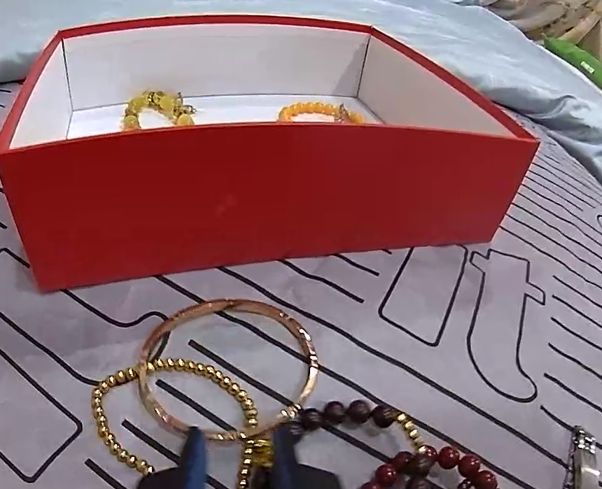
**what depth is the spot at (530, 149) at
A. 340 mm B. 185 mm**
B

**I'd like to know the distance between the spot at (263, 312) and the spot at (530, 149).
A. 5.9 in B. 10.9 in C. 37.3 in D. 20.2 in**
A

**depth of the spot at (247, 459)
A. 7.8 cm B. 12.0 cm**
B

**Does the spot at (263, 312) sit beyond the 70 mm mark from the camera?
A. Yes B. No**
A

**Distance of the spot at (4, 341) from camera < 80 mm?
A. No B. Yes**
A

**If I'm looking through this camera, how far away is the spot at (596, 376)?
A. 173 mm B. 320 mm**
A

